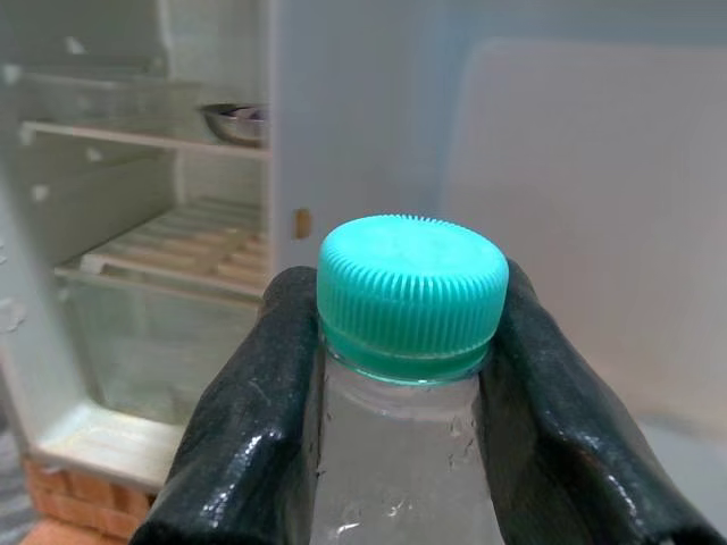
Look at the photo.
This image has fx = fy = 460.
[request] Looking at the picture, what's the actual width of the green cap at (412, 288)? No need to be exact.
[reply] about 3 cm
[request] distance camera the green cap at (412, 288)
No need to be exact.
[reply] about 6 cm
